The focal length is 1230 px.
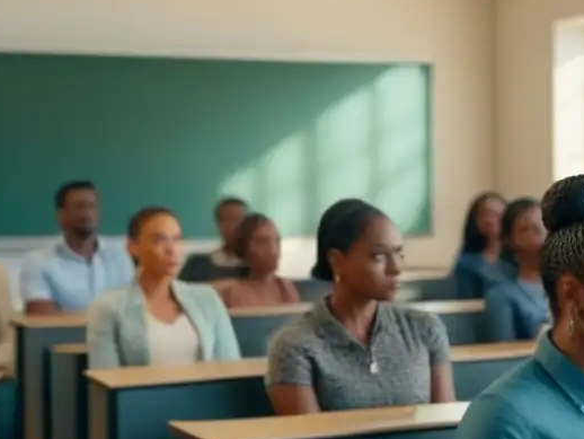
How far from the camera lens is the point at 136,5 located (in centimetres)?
698

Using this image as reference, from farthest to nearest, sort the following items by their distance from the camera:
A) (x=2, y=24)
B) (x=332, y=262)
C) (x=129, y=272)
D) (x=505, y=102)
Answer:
(x=505, y=102) > (x=2, y=24) > (x=129, y=272) > (x=332, y=262)

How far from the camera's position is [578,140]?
7657 mm

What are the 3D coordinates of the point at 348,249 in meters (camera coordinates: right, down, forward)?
(0.14, 0.07, 2.98)

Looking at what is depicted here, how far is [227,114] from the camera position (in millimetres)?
7163

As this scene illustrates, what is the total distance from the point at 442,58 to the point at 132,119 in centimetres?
211

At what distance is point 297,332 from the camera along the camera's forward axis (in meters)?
2.94

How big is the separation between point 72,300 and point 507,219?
1950mm

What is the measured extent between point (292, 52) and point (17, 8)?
163 centimetres

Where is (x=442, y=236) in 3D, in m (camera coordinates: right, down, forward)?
(0.95, 0.11, 7.82)

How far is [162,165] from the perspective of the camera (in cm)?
703

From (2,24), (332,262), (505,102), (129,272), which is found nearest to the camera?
(332,262)

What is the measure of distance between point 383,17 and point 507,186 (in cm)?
135

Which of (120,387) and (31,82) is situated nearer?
(120,387)

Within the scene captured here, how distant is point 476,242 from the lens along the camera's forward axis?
5.94 metres

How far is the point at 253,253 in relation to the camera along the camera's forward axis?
512 centimetres

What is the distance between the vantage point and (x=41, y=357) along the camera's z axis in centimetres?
446

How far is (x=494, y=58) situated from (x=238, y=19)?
1.81 meters

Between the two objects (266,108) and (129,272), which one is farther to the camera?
(266,108)

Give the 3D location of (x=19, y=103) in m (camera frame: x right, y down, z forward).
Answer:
(-1.48, -0.63, 6.70)

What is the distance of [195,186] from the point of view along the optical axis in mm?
7104

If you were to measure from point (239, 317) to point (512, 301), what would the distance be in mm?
985
